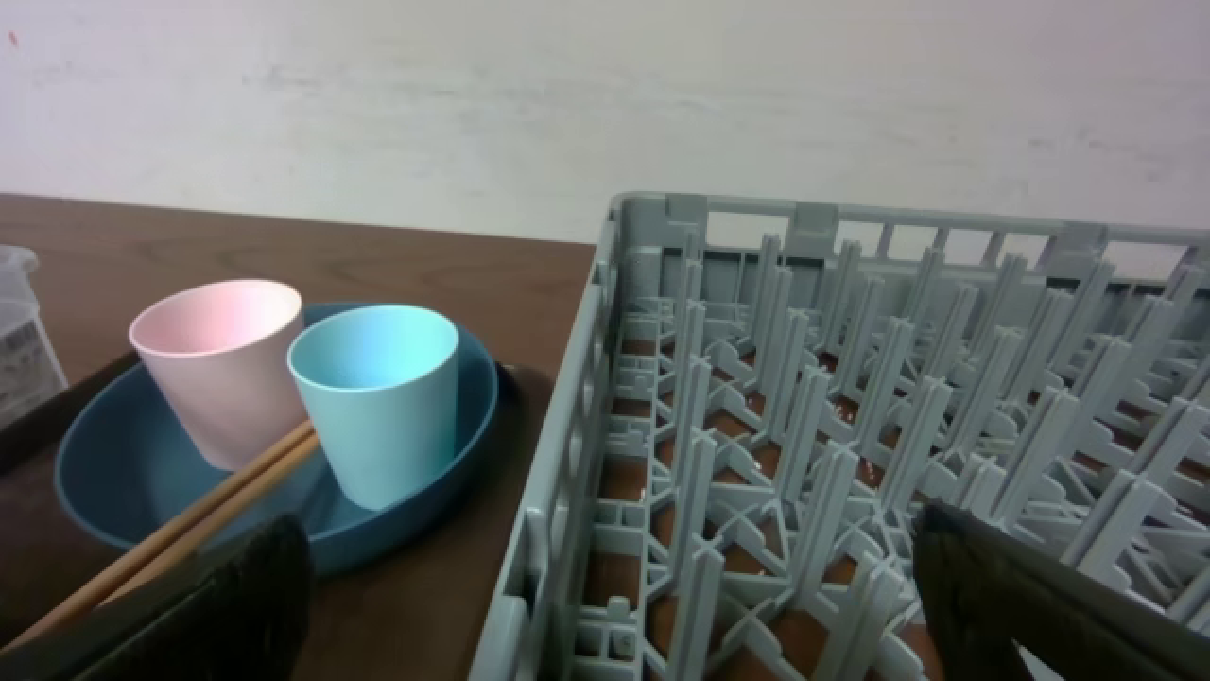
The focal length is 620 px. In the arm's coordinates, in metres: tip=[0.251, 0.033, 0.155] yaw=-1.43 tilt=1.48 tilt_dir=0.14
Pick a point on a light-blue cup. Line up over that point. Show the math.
Light-blue cup: at (375, 356)
Spot straight below the gripper: below the picture
Error right in the picture ≈ -0.115 m
Error up in the picture ≈ 0.203 m
Picture right, in the arm's axes = (cos(yaw), sin(yaw)) = (cos(-1.43), sin(-1.43)) = (0.140, -0.990)
Picture up, in the arm's axes = (-sin(yaw), cos(yaw)) = (0.990, 0.140)
Move = error right × picture right + error up × picture up = -0.115 × (0.140, -0.990) + 0.203 × (0.990, 0.140) = (0.185, 0.142) m
New position = tip + move = (0.251, 0.033) + (0.185, 0.142) = (0.436, 0.175) m
Distance to move = √(0.185² + 0.142²) = 0.233 m
Lined up before the move (within 0.02 m)? 0.233 ≥ 0.02, so no
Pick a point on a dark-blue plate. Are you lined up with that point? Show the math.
Dark-blue plate: at (133, 471)
Spot straight below the gripper: below the picture
Error right in the picture ≈ -0.232 m
Error up in the picture ≈ 0.165 m
Picture right, in the arm's axes = (cos(yaw), sin(yaw)) = (cos(-1.43), sin(-1.43)) = (0.140, -0.990)
Picture up, in the arm's axes = (-sin(yaw), cos(yaw)) = (0.990, 0.140)
Move = error right × picture right + error up × picture up = -0.232 × (0.140, -0.990) + 0.165 × (0.990, 0.140) = (0.131, 0.253) m
New position = tip + move = (0.251, 0.033) + (0.131, 0.253) = (0.382, 0.286) m
Distance to move = √(0.131² + 0.253²) = 0.285 m
Lined up (within 0.02 m)? 0.285 ≥ 0.02, so no
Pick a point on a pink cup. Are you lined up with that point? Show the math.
Pink cup: at (220, 369)
Spot straight below the gripper: below the picture
Error right in the picture ≈ -0.175 m
Error up in the picture ≈ 0.171 m
Picture right, in the arm's axes = (cos(yaw), sin(yaw)) = (cos(-1.43), sin(-1.43)) = (0.140, -0.990)
Picture up, in the arm's axes = (-sin(yaw), cos(yaw)) = (0.990, 0.140)
Move = error right × picture right + error up × picture up = -0.175 × (0.140, -0.990) + 0.171 × (0.990, 0.140) = (0.145, 0.197) m
New position = tip + move = (0.251, 0.033) + (0.145, 0.197) = (0.396, 0.230) m
Distance to move = √(0.145² + 0.197²) = 0.245 m
Lined up (within 0.02 m)? 0.245 ≥ 0.02, so no
